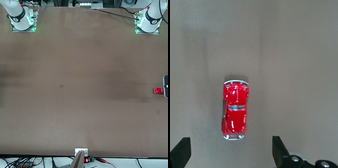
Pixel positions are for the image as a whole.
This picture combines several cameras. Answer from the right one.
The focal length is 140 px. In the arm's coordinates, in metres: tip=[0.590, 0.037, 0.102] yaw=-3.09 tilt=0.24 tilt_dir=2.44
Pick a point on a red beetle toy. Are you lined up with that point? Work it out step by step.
Red beetle toy: at (235, 110)
Spot straight below the gripper: (227, 114)
Error right in the image ≈ 0.013 m
Error up in the image ≈ 0.007 m
Image right, in the arm's axes = (cos(yaw), sin(yaw)) = (cos(-3.09), sin(-3.09)) = (-0.999, -0.052)
Image up, in the arm's axes = (-sin(yaw), cos(yaw)) = (0.052, -0.999)
Move = error right × image right + error up × image up = 0.013 × (-0.999, -0.052) + 0.007 × (0.052, -0.999) = (-0.013, -0.008) m
Target = tip + move = (0.590, 0.037) + (-0.013, -0.008) = (0.577, 0.029) m
Distance to move = √((-0.013)² + (-0.008)²) = 0.015 m
Lined up (within 0.02 m)? 0.015 < 0.02, so yes
